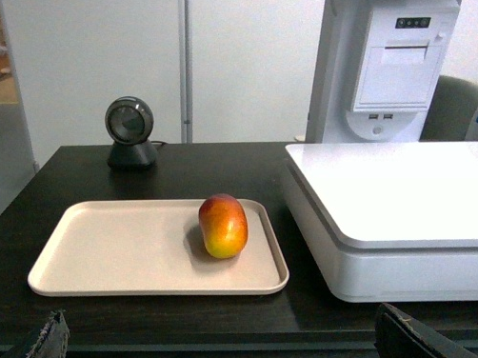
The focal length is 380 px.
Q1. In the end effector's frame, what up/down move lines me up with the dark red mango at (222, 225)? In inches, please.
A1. 6.2 in down

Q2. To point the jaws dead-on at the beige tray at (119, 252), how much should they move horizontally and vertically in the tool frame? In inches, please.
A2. 3.6 in to the left, then 8.2 in down

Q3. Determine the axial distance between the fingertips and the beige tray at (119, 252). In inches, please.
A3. 13.4 in

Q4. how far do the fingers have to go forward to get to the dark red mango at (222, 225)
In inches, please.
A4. 12.7 in

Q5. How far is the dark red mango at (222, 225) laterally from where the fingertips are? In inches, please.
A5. 1.5 in to the right

